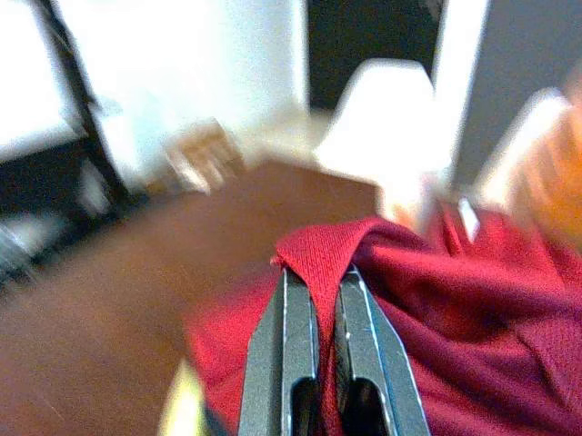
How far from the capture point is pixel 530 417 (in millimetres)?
97

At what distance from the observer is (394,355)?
72 mm

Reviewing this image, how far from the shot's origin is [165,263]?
0.44 metres

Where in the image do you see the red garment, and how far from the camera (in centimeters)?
[474, 301], 11.1 centimeters

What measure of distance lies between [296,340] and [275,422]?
0.052 feet

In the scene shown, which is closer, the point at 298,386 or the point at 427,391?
the point at 298,386

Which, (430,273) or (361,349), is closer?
(361,349)

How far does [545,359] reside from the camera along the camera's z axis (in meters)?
0.10

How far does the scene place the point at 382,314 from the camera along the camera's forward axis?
80mm

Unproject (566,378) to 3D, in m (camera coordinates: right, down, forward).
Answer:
(0.074, 0.043, 0.098)

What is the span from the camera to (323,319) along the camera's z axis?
0.08 m

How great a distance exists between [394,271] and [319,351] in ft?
0.14

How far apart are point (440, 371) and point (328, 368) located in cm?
3.9

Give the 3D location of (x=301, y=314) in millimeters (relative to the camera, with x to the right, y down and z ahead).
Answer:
(2, 21, 79)

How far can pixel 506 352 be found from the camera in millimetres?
101

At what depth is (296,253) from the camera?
96 mm

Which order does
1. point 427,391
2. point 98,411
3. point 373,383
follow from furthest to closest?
point 98,411
point 427,391
point 373,383
